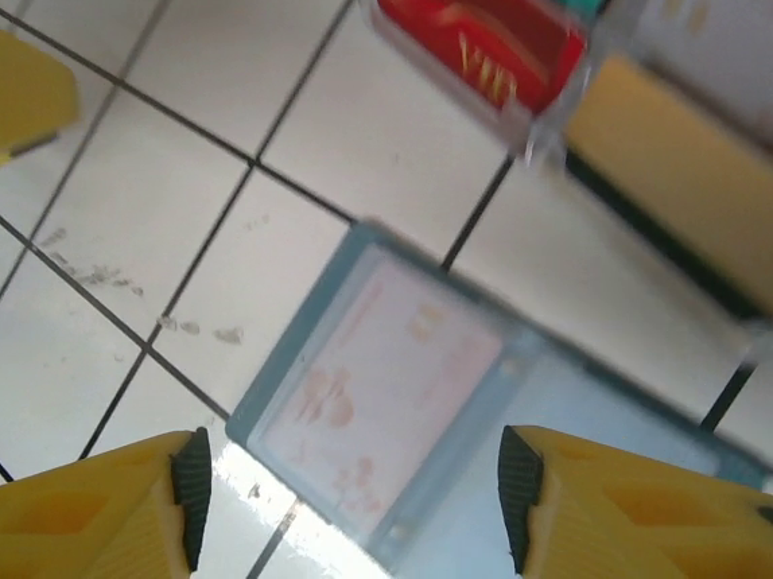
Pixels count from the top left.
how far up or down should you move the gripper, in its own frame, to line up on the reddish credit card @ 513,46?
5.8 centimeters up
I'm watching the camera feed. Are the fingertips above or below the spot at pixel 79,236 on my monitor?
below
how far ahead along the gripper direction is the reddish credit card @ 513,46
11.8 centimeters
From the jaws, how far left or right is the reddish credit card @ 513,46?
5.4 centimeters right
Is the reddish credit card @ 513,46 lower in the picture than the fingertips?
no
